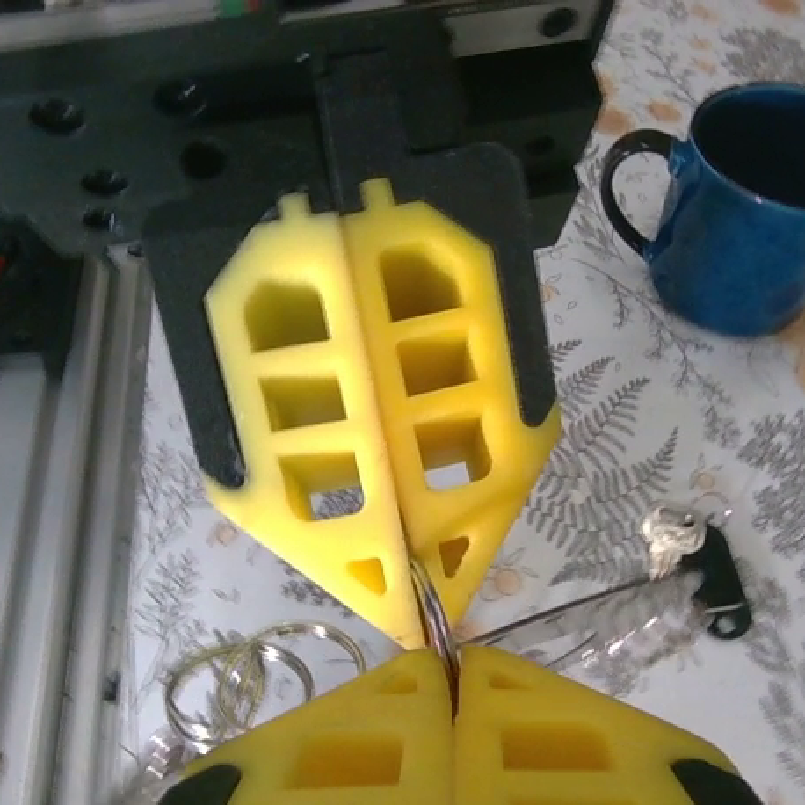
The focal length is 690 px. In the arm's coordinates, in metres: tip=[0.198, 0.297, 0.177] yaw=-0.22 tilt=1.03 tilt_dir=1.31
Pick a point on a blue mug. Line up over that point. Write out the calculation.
Blue mug: at (783, 171)
Going straight down, the gripper lands at: (423, 801)
Gap right in the image ≈ 0.176 m
Gap up in the image ≈ 0.263 m
Image right, in the arm's axes = (cos(yaw), sin(yaw)) = (cos(-0.22), sin(-0.22)) = (0.976, -0.218)
Image up, in the arm's axes = (-sin(yaw), cos(yaw)) = (0.218, 0.976)
Move = gap right × image right + gap up × image up = 0.176 × (0.976, -0.218) + 0.263 × (0.218, 0.976) = (0.229, 0.218) m
New position = tip + move = (0.198, 0.297) + (0.229, 0.218) = (0.427, 0.515) m
Distance to move = √(0.229² + 0.218²) = 0.316 m
Lined up before moving (within 0.02 m)? 0.316 ≥ 0.02, so no
